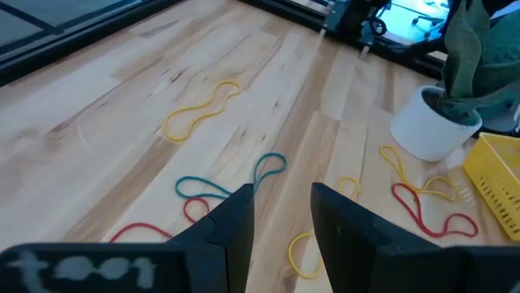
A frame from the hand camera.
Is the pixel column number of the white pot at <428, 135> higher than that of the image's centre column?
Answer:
yes
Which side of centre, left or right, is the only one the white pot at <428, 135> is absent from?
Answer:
left
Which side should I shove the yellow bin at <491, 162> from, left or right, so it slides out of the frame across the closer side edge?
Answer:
left
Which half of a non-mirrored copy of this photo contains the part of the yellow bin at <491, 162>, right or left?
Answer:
right
